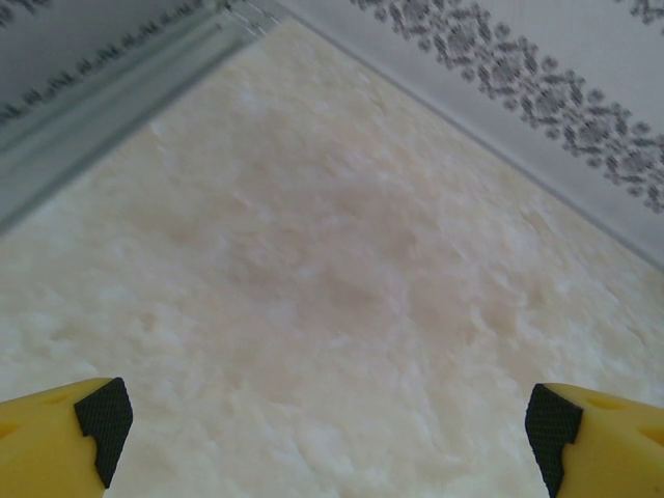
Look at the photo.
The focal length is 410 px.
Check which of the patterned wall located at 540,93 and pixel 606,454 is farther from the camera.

the patterned wall located at 540,93

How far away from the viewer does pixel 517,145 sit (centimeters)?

49.3 centimeters

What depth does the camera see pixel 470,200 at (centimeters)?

43.2 centimeters

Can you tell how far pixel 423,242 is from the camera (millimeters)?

384 millimeters

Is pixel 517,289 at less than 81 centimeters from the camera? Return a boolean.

true

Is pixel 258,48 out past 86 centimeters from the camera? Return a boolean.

false

